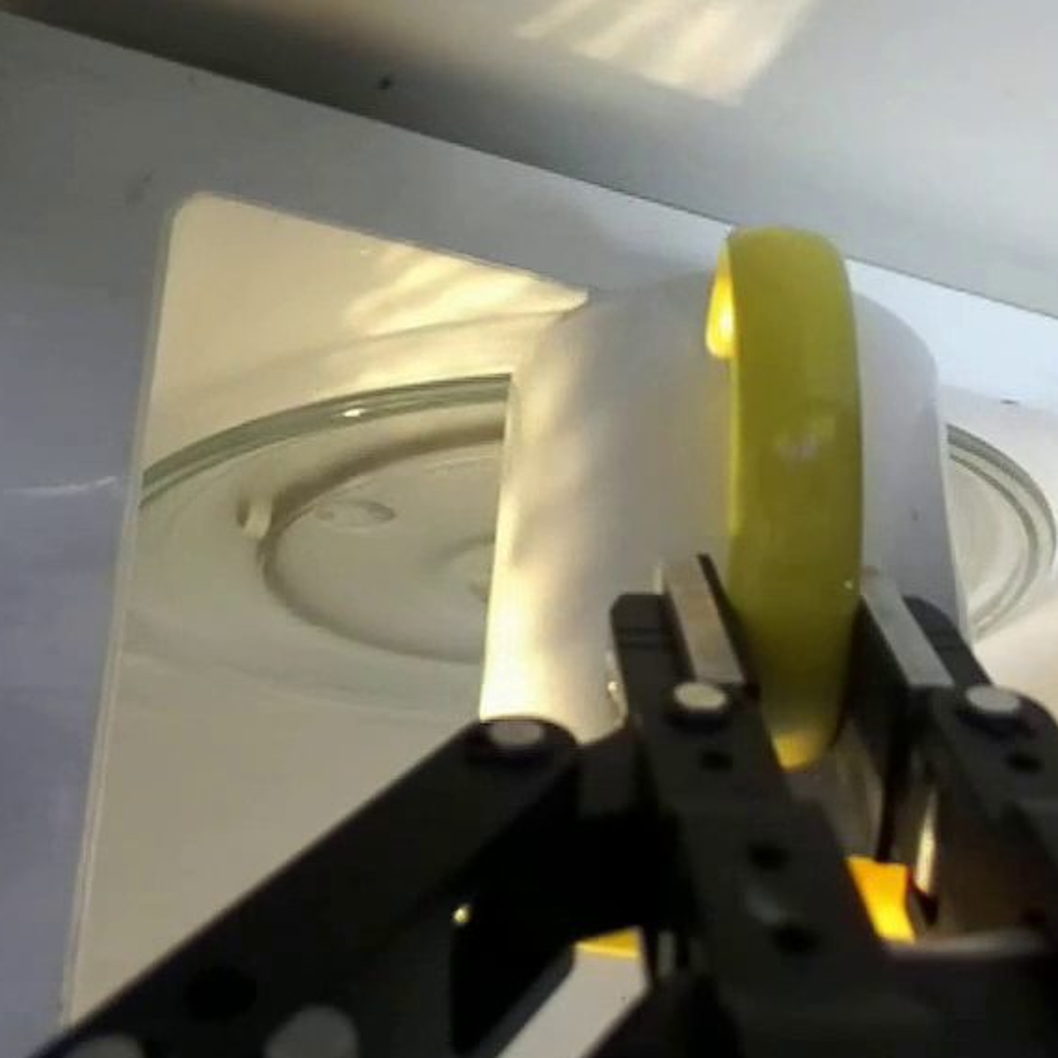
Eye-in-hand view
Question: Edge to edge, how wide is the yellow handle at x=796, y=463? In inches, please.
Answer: 0.7

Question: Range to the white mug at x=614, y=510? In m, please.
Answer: 0.182

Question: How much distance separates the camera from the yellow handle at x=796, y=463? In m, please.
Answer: 0.158

